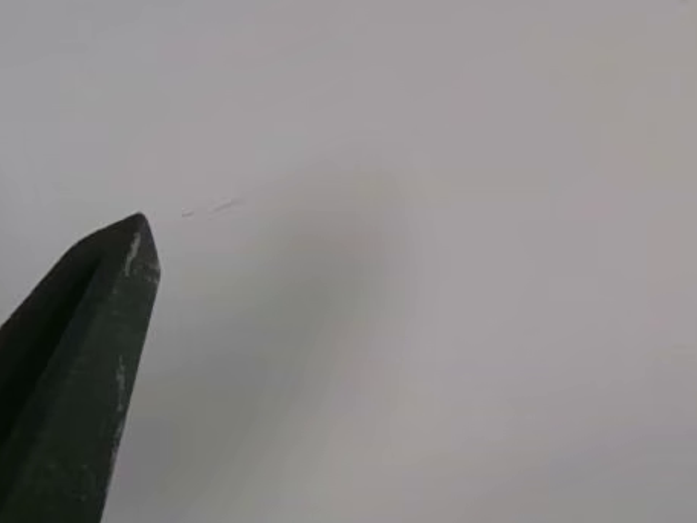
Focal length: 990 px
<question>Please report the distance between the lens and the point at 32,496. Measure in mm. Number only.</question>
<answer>86</answer>
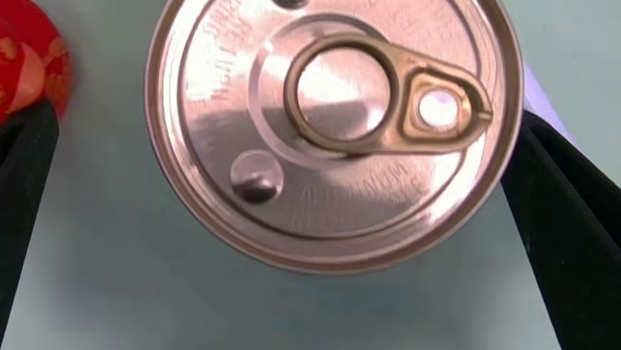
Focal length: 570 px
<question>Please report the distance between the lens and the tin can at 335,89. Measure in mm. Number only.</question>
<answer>105</answer>
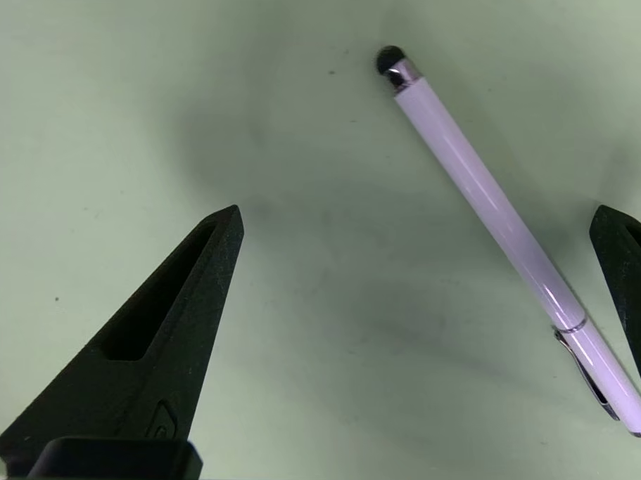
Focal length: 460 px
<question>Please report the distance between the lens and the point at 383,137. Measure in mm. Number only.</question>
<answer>126</answer>
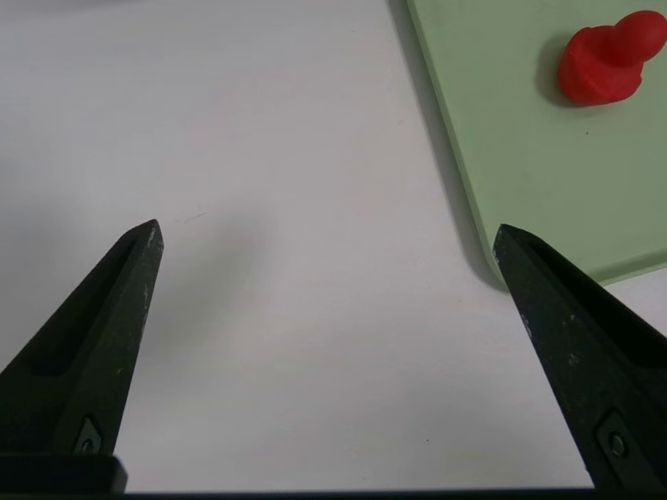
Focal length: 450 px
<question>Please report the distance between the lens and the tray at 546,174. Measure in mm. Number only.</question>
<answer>268</answer>
